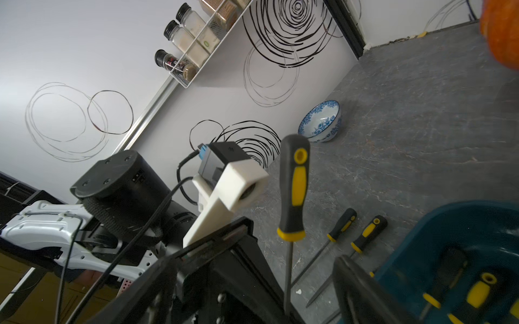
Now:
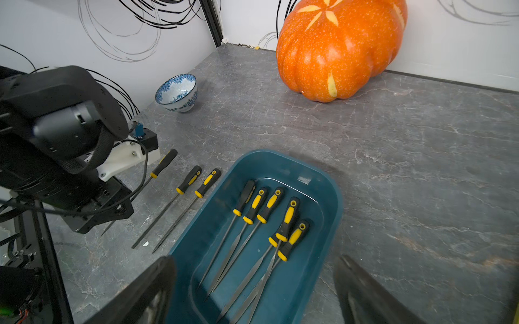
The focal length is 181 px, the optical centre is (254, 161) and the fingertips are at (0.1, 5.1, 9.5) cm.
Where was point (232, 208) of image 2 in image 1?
[420, 288]
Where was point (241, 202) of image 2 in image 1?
[440, 284]
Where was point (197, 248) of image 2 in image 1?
out of view
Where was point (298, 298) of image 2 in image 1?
out of view
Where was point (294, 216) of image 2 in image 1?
out of view
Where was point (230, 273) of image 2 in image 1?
out of view
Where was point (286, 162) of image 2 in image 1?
out of view
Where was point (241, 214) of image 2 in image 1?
[441, 305]
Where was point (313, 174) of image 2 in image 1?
out of view
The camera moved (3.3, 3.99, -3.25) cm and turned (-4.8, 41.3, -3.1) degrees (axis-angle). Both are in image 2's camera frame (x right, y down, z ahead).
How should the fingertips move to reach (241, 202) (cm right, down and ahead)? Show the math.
Same point in image 1: (440, 284)
Lens distortion: small
With the camera's turn undone = (440, 284) rotated by (4.8, -41.3, 3.1) degrees = (262, 235)
Disparity in y = 235 − 202 = 33 px
Pixels from centre = 235 − 161 = 74 px
Depth = (focal length × move down − pixels from centre × move ahead) / disparity = (181 × 3.99 − 74 × (-3.25)) / 33 = (722.19 − (-240.5)) / 33 = 962.69 / 33 = 29.2 cm
Right of the camera ≈ -2.0 cm
Down from the camera ≈ 6.1 cm
Offset = (right, down, depth) − fingertips = (-2.0, 6.1, 29.2) − (0.1, 5.1, 9.5) = (-2.1, 1.0, 19.7) cm
Between the fingers? no
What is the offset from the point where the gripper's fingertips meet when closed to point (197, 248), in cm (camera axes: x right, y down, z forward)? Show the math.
Same point in image 1: out of view, so can't triangulate
Estimated depth ≈ 26.7 cm
Right of the camera ≈ -8.4 cm
Down from the camera ≈ 12.0 cm
Offset = (right, down, depth) − fingertips = (-8.4, 12.0, 26.7) − (0.1, 5.1, 9.5) = (-8.5, 6.9, 17.2) cm
Between the fingers? no
